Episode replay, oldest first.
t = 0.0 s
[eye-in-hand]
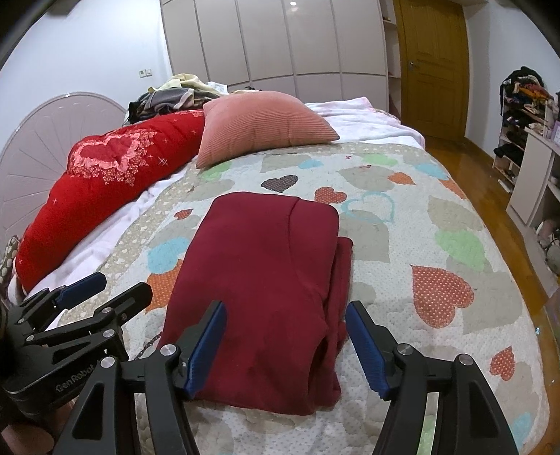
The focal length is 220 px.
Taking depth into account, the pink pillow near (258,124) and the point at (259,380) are 600 millimeters apart.
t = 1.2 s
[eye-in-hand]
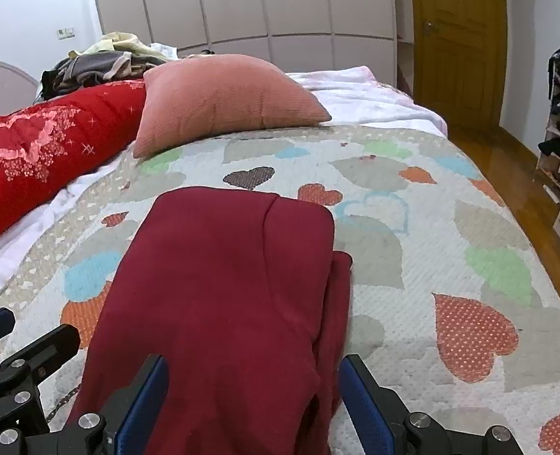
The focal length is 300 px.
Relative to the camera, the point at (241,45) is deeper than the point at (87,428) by 1814 millimeters.
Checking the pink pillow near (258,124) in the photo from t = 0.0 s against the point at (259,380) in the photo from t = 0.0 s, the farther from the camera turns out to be the pink pillow near (258,124) in the photo from t = 0.0 s.
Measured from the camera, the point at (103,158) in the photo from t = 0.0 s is 499 millimeters away.
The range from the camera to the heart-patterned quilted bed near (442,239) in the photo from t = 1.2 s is 317 millimeters.
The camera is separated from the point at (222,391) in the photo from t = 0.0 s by 143 millimeters.
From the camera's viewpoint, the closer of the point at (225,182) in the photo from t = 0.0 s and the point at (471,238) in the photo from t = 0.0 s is the point at (471,238) in the photo from t = 0.0 s.
